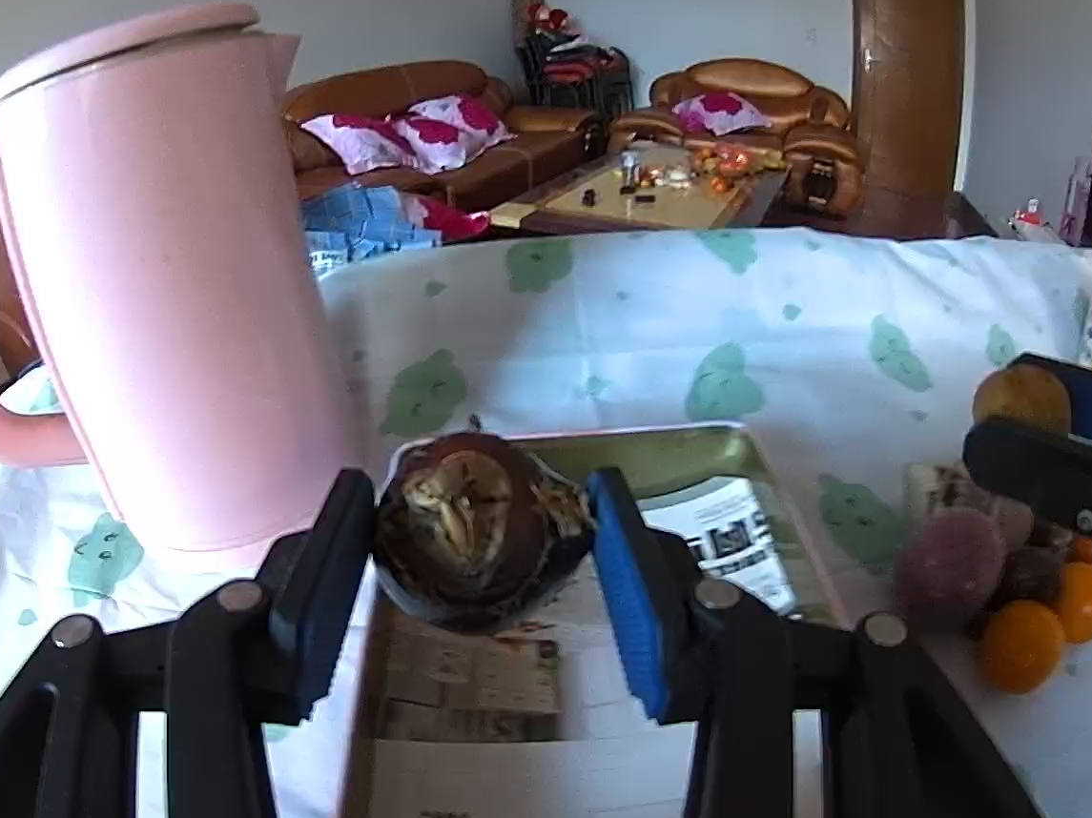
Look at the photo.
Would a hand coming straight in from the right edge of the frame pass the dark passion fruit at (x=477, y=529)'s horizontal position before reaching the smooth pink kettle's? yes
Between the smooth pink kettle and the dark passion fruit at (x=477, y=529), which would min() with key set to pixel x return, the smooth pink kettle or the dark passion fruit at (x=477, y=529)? the smooth pink kettle
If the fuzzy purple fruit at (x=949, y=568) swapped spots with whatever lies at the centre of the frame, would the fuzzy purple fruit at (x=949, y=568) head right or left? left
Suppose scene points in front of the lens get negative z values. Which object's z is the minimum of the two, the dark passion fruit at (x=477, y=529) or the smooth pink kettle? the smooth pink kettle
